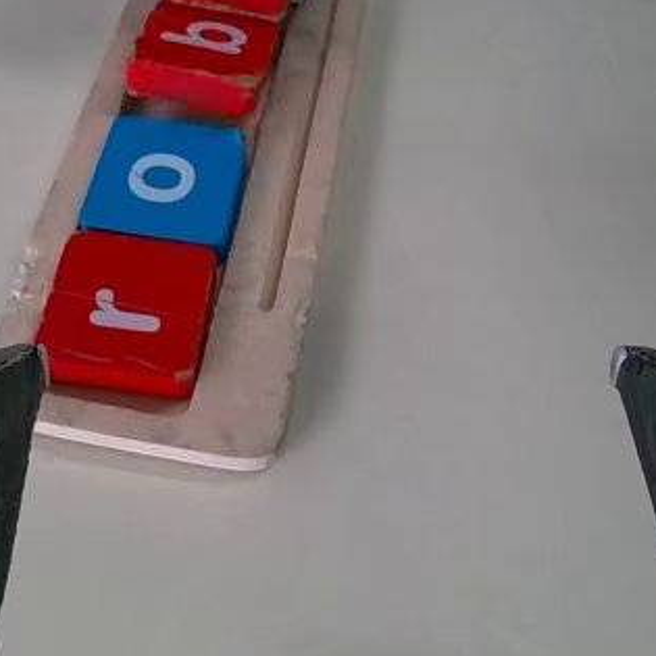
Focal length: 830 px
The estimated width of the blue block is 3.1 cm.
